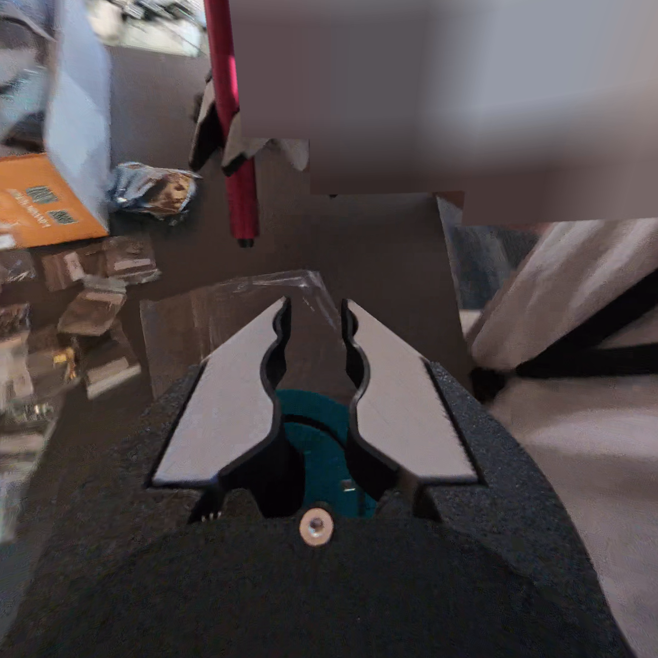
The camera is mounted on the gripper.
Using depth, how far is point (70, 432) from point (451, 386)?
~10.9 inches
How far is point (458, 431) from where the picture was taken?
~2.9 inches
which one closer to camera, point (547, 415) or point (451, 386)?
point (451, 386)
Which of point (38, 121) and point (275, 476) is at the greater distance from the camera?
point (38, 121)
